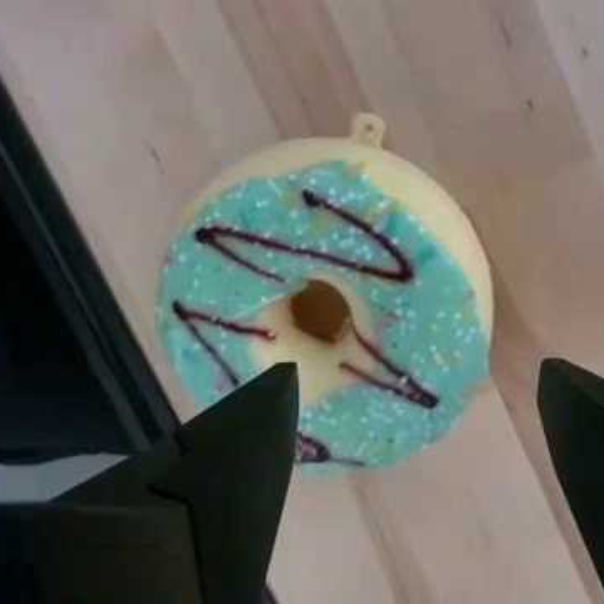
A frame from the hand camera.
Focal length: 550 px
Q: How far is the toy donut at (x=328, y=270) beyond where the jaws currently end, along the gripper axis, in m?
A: 0.017 m.
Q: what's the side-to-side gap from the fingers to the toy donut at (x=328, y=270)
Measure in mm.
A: Left 22 mm.
